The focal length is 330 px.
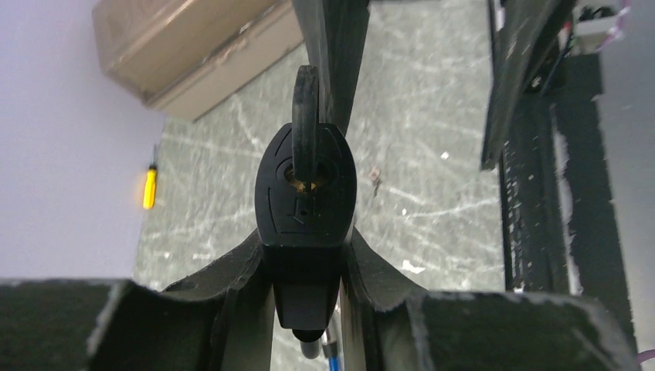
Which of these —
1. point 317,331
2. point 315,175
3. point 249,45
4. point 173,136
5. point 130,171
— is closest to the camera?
point 315,175

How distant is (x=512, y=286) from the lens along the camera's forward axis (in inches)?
17.04

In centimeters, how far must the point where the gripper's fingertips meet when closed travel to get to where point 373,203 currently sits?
39.6

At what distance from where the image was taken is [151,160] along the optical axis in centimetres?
76.2

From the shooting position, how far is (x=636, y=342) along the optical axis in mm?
369

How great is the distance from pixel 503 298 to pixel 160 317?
40 millimetres

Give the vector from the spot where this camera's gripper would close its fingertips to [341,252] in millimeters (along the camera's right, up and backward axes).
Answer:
(11, -2, 49)

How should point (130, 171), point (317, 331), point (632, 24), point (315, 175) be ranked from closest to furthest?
point (315, 175) < point (317, 331) < point (632, 24) < point (130, 171)

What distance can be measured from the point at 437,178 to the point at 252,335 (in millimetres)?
469

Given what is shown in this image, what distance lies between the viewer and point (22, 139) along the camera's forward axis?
0.543 meters

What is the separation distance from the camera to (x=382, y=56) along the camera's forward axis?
1.984ft

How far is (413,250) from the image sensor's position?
49.3cm

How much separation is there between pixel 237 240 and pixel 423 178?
1.162 feet

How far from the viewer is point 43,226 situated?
0.565m

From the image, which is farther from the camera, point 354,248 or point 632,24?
point 632,24

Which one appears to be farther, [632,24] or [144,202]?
[144,202]

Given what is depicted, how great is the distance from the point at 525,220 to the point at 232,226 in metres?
0.485

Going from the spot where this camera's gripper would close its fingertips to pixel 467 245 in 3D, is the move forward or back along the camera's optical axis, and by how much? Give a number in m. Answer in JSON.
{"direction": "forward", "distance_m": 0.317}

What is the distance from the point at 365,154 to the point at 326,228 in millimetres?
477

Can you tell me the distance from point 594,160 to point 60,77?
0.862 meters

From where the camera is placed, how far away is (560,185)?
43.8cm

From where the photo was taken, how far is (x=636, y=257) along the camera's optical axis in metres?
0.388

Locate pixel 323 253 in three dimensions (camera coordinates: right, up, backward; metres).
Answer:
(-0.001, -0.019, -0.098)

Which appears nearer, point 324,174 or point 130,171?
point 324,174

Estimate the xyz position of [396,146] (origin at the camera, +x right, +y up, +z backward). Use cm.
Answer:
(11.5, 6.7, -54.8)

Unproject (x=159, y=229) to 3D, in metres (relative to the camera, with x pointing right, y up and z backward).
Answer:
(-0.356, -0.090, -0.707)

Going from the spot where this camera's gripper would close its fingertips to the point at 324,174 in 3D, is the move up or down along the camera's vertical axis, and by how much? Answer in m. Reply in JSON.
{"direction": "up", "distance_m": 0.022}
